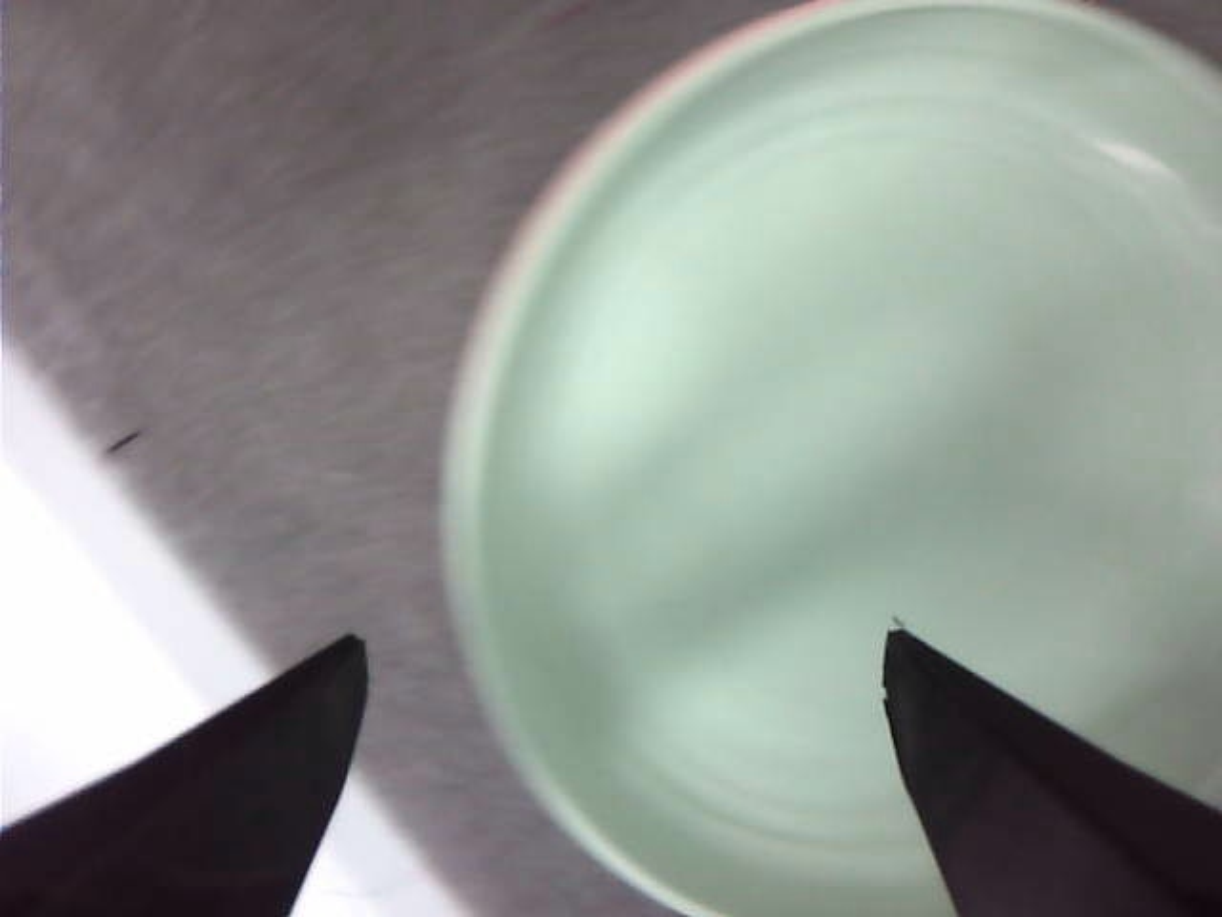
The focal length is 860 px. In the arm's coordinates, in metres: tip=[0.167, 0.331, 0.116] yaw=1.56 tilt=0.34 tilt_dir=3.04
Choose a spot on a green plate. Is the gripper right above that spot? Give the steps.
Green plate: pixel (846, 344)
Going straight down, the gripper lands at: (617, 569)
Error right in the image ≈ 0.053 m
Error up in the image ≈ 0.055 m
Image right, in the arm's axes = (cos(yaw), sin(yaw)) = (cos(1.56), sin(1.56)) = (0.011, 1.000)
Image up, in the arm's axes = (-sin(yaw), cos(yaw)) = (-1.000, 0.011)
Move = error right * image right + error up * image up = 0.053 * (0.011, 1.000) + 0.055 * (-1.000, 0.011) = (-0.054, 0.054) m
Target = tip + move = (0.167, 0.331) + (-0.054, 0.054) = (0.113, 0.385) m
Length of the move = sqrt((-0.054)^2 + 0.054^2) = 0.076 m
Lined up (within 0.02 m)? 0.076 >= 0.02, so no
